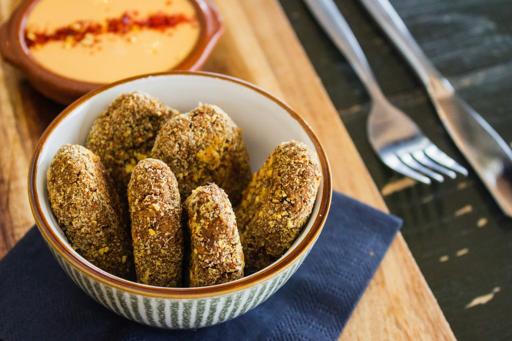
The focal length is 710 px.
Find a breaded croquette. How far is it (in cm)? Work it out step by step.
Location: (89, 210)
Edges: (60, 147), (123, 277)
Size in the image = sqrt((123 - 60)^2 + (277 - 147)^2) = 144 px
Actual size ≈ 5.9 cm
Depth = focal length * actual size / size in the image = 710 * 5.9 / 144 = 29.1 cm
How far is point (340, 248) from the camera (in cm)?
36.1
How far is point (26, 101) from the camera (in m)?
0.41
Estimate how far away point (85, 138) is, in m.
0.33
